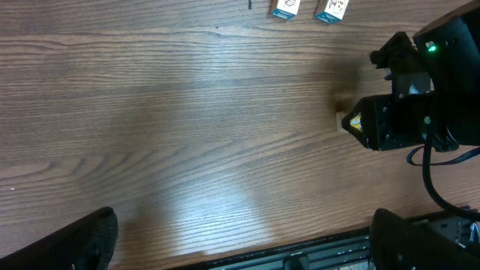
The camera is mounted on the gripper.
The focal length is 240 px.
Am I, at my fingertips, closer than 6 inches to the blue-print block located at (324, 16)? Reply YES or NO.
NO
